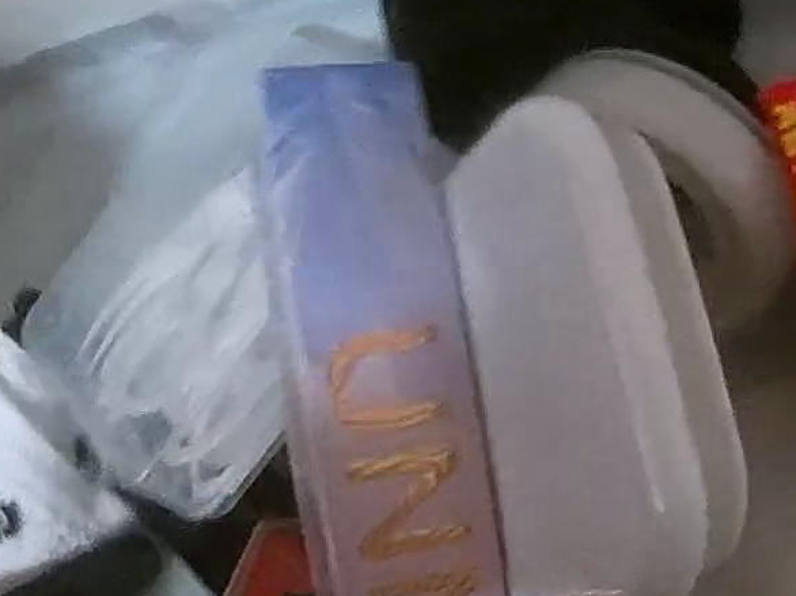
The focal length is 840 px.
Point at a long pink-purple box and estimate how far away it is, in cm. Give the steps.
Pixel: (405, 436)
Edges: (304, 526), (493, 494)
Span in the image = sqrt((493 - 304)^2 + (526 - 494)^2) = 192 px
Physical span: about 2.6 cm
Distance = focal length * physical span / span in the image = 840 * 2.6 / 192 = 11.4 cm
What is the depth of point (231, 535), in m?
0.163
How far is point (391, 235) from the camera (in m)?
0.115
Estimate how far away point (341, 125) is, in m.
0.116
